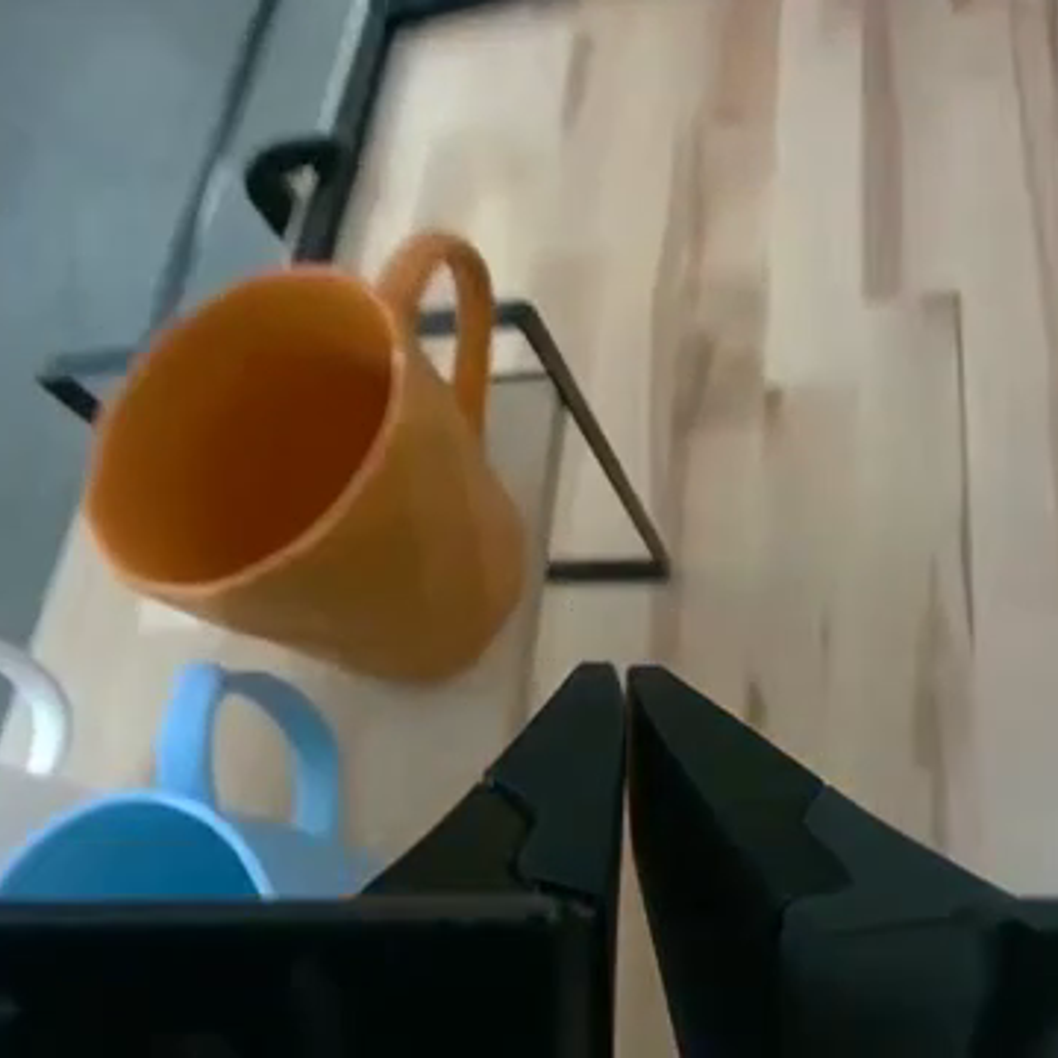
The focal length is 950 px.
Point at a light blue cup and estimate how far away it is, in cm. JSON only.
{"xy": [145, 847], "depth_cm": 20.0}
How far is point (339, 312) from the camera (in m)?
0.235
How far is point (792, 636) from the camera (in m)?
0.398
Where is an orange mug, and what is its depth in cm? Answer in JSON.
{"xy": [268, 515], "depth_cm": 26.3}
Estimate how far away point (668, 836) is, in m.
0.082
